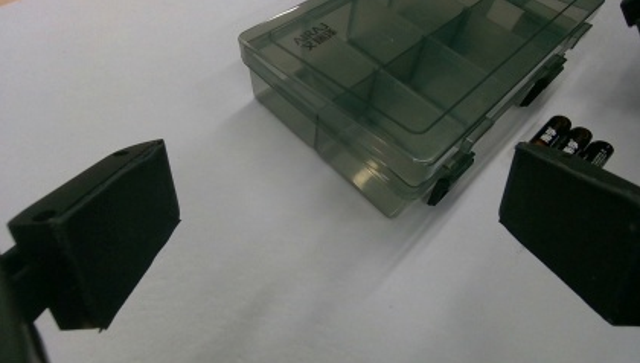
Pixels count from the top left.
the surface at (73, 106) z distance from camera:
21.6 cm
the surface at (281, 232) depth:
18.3 cm
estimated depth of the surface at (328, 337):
15.8 cm
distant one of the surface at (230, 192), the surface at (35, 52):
The surface at (35, 52)
